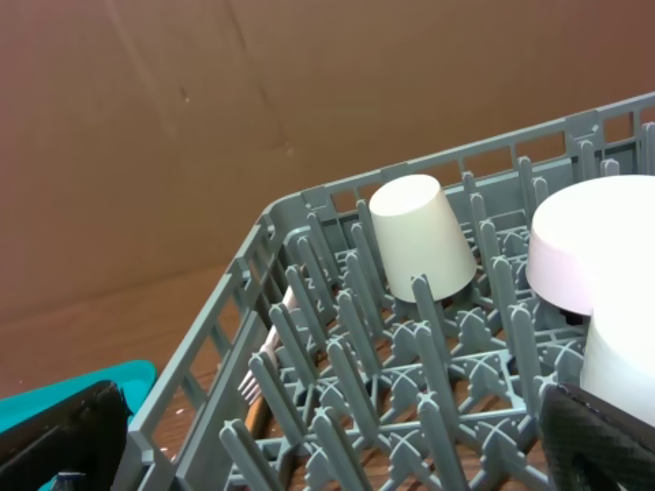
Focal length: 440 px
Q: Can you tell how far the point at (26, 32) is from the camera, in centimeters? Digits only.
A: 55.9
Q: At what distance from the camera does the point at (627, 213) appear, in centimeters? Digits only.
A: 27.3
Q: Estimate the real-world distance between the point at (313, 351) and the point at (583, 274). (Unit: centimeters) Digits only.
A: 22.4
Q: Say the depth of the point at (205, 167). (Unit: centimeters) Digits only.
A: 61.9
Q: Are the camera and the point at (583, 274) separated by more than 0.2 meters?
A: Yes.
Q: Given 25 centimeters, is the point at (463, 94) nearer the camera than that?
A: No.
